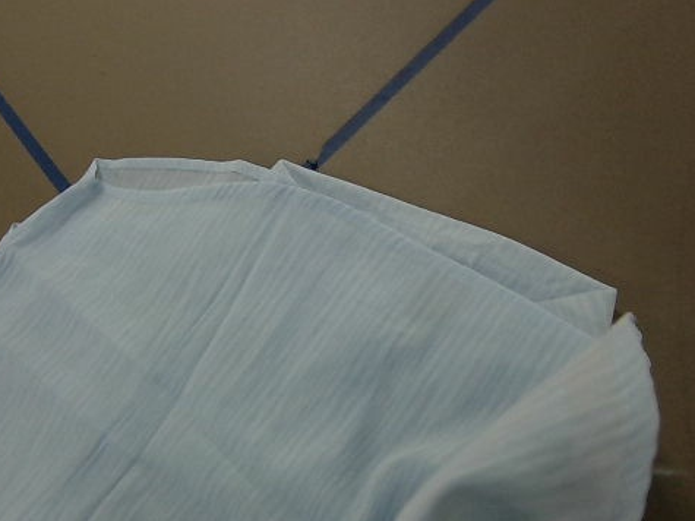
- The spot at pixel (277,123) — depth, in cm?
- 42.6cm
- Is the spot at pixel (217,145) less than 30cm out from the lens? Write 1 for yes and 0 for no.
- 0
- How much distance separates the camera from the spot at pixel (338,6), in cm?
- 44.7cm
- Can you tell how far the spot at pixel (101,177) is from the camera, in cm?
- 44.8cm
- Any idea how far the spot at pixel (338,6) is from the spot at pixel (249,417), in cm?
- 27.0cm
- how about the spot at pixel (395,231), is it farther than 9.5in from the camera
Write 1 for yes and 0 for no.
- 1
